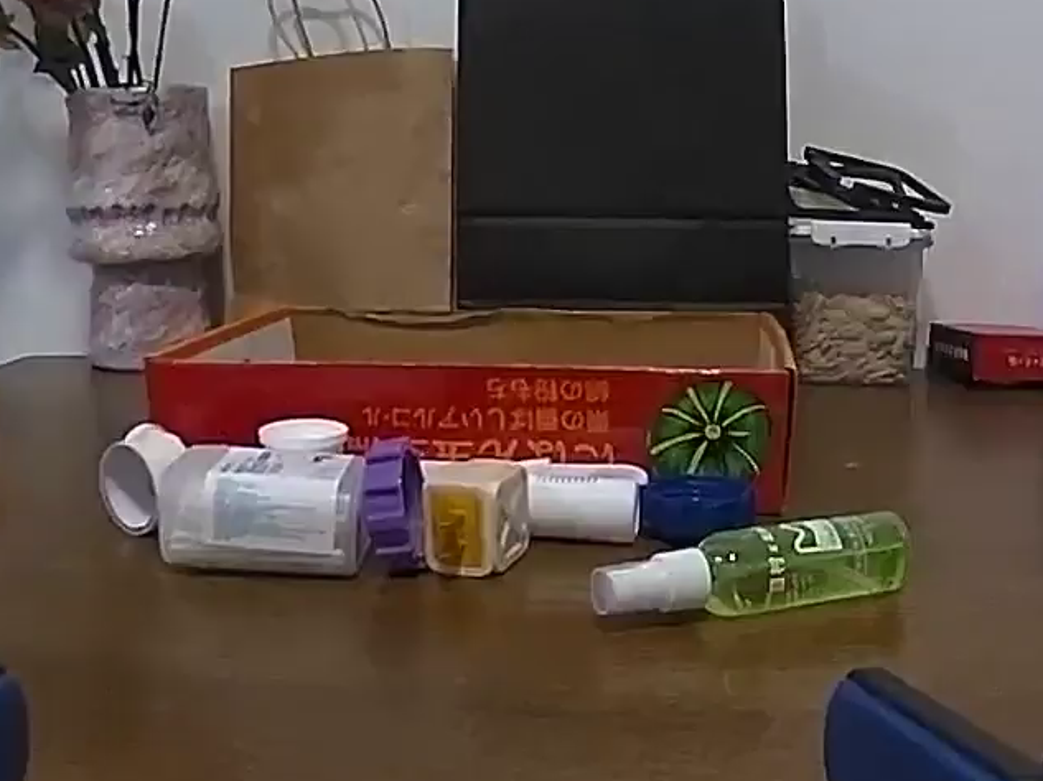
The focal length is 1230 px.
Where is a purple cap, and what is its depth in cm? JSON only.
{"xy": [392, 505], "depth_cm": 49.4}
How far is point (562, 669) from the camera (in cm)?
40.9
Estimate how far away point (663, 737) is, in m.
0.36
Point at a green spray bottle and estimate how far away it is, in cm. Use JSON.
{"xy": [760, 567], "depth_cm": 43.8}
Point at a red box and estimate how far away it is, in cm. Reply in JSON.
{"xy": [480, 392], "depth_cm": 60.4}
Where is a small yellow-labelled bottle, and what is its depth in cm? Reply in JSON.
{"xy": [475, 521], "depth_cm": 49.9}
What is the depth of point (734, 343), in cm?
79.4
